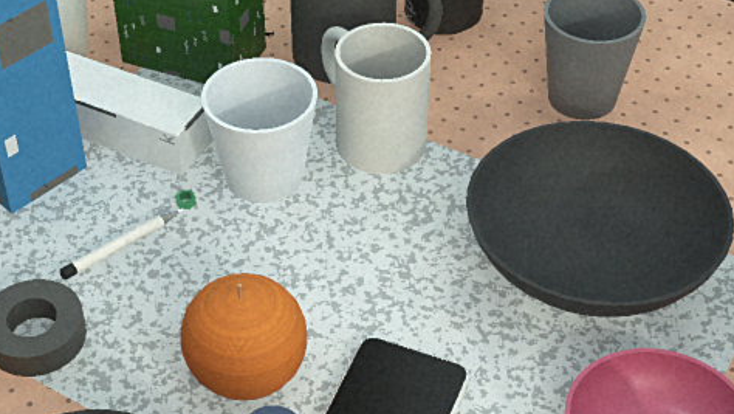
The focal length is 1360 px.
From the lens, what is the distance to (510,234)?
2.999ft

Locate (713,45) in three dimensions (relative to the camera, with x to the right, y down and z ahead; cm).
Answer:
(26.6, -12.5, 107.4)

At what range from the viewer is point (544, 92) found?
103.4 cm

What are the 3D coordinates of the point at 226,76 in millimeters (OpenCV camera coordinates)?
(-97, -90, 935)

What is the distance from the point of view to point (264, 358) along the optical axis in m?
0.783

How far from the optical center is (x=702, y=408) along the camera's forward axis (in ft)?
2.676

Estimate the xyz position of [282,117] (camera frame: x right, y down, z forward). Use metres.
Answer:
(-0.060, -0.064, 0.962)

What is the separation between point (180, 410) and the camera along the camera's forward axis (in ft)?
2.692

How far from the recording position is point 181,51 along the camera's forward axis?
1.023 meters

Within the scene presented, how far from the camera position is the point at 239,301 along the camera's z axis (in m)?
0.789

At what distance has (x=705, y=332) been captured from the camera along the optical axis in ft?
2.854

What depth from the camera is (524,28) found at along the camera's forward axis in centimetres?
109.0
